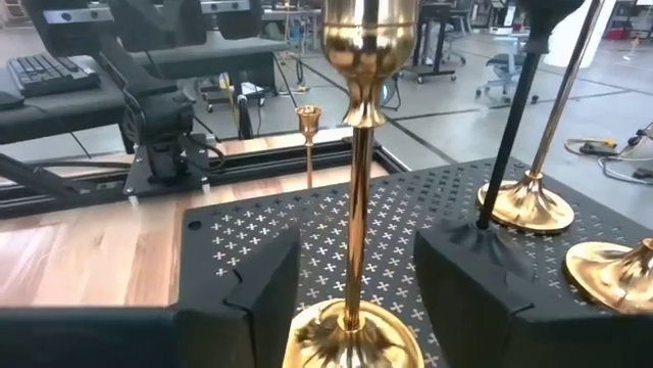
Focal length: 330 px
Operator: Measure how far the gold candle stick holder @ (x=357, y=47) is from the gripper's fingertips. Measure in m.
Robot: Approx. 0.060 metres
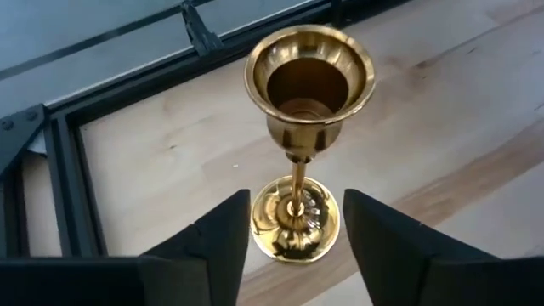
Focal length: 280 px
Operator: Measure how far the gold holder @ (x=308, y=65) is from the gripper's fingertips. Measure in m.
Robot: Approx. 0.053 metres
